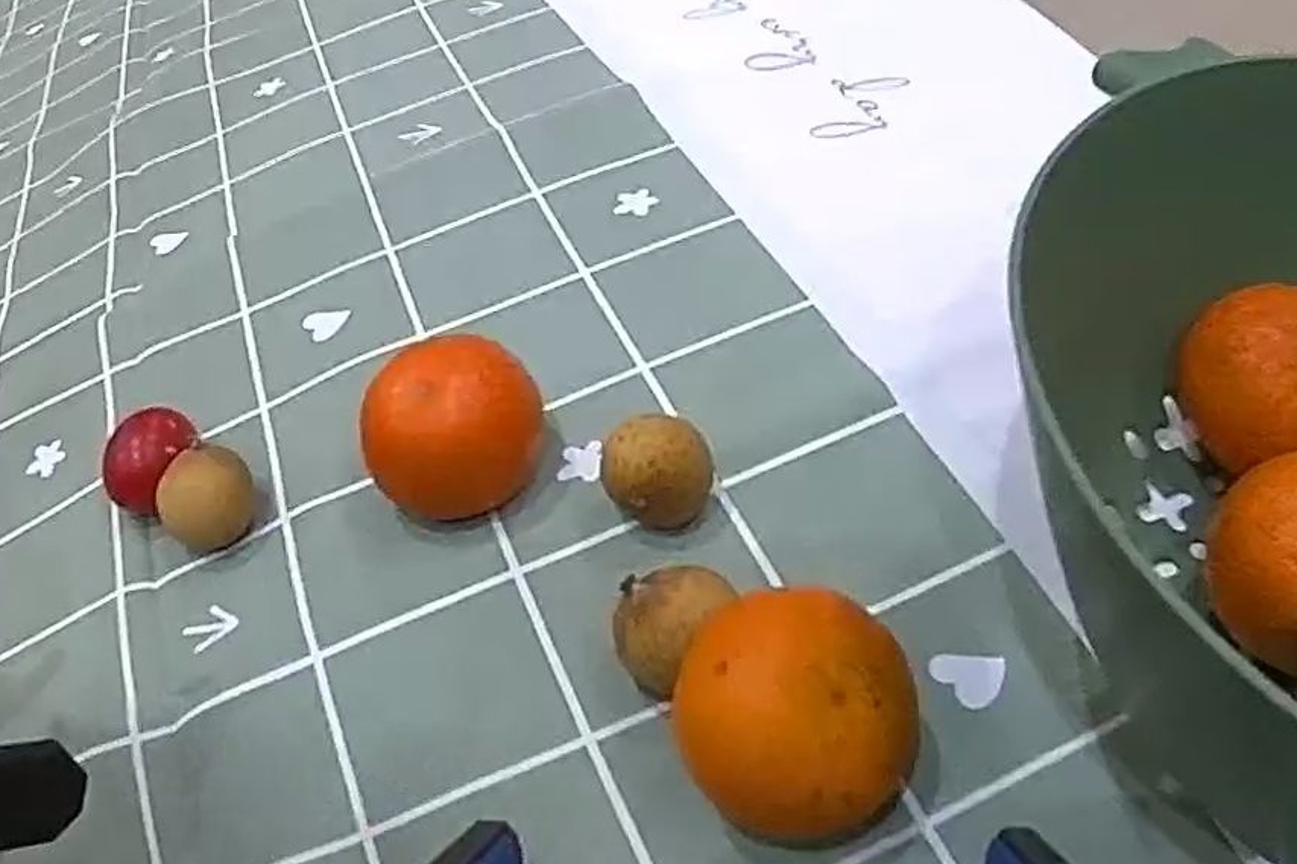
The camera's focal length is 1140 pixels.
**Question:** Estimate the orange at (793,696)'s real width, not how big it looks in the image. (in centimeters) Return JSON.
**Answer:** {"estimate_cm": 4.2}

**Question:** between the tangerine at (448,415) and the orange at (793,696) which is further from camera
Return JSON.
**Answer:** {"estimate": "tangerine"}

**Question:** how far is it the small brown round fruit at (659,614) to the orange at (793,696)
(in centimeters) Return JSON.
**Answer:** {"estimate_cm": 3.8}

